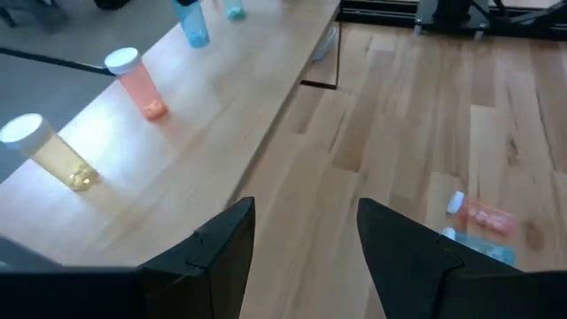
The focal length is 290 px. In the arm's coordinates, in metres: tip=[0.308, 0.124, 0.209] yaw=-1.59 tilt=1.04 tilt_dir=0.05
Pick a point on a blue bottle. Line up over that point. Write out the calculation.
Blue bottle: at (196, 21)
Spot straight below the gripper: below the picture
Offset right in the picture ≈ -0.101 m
Offset up in the picture ≈ 0.230 m
Picture right, in the arm's axes = (cos(yaw), sin(yaw)) = (cos(-1.59), sin(-1.59)) = (-0.019, -1.000)
Picture up, in the arm's axes = (-sin(yaw), cos(yaw)) = (1.000, -0.019)
Move = offset right * picture right + offset up * picture up = -0.101 * (-0.019, -1.000) + 0.230 * (1.000, -0.019) = (0.232, 0.097) m
Target = tip + move = (0.308, 0.124) + (0.232, 0.097) = (0.540, 0.221) m
Length of the move = sqrt(0.232^2 + 0.097^2) = 0.251 m
Lined up before moving (within 0.02 m)? 0.251 >= 0.02, so no
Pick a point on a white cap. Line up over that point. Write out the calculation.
White cap: at (122, 60)
Spot straight below the gripper: below the picture
Offset right in the picture ≈ -0.141 m
Offset up in the picture ≈ 0.148 m
Picture right, in the arm's axes = (cos(yaw), sin(yaw)) = (cos(-1.59), sin(-1.59)) = (-0.019, -1.000)
Picture up, in the arm's axes = (-sin(yaw), cos(yaw)) = (1.000, -0.019)
Move = offset right * picture right + offset up * picture up = -0.141 * (-0.019, -1.000) + 0.148 * (1.000, -0.019) = (0.151, 0.138) m
Target = tip + move = (0.308, 0.124) + (0.151, 0.138) = (0.459, 0.262) m
Length of the move = sqrt(0.151^2 + 0.138^2) = 0.205 m
Lined up before moving (within 0.02 m)? 0.205 >= 0.02, so no
